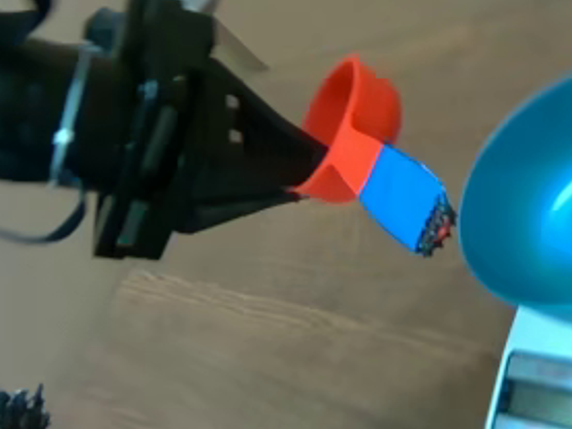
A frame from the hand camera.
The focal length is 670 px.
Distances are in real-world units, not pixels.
The distance from pixel [374, 29] to pixel [69, 295] is 57 centimetres.
For pixel [166, 394] versus pixel [331, 302], the deeper object is pixel [166, 394].
The camera sees pixel [69, 295] at a depth of 100 centimetres.
The real-world distance between pixel [552, 392] and pixel [166, 394] is approximately 47 centimetres.
Along the depth axis, pixel [60, 213] lies beyond pixel [552, 392] by 58 centimetres.
The range from the camera to pixel [374, 29] is 84 centimetres.
